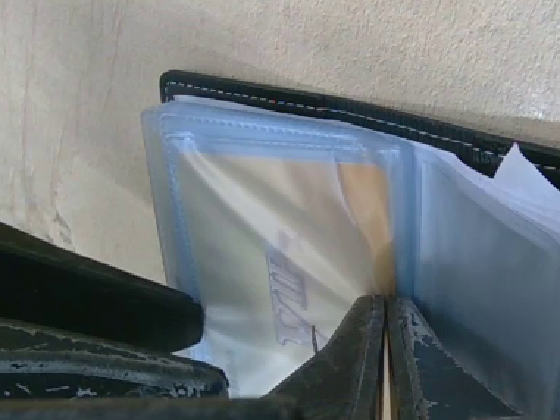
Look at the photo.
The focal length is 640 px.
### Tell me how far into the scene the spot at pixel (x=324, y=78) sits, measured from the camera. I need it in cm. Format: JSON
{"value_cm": 14.7}

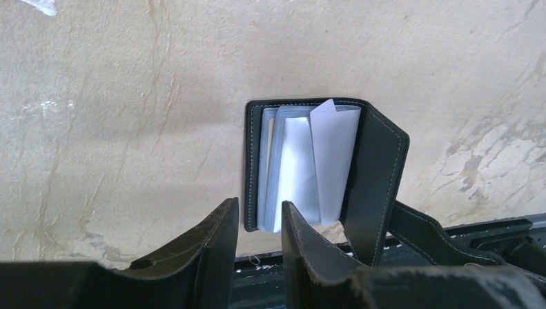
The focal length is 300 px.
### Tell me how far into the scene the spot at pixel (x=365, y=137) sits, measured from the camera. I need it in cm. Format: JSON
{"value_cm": 19.4}

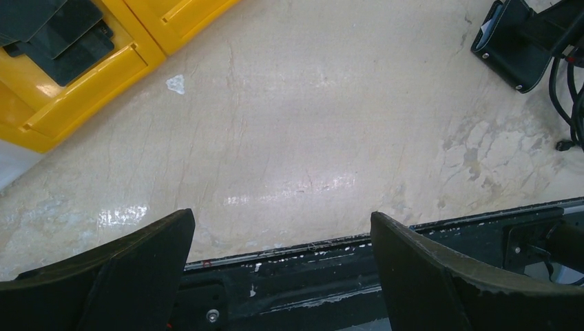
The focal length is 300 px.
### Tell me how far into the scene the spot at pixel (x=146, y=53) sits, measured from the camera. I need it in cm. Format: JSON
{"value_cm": 22.1}

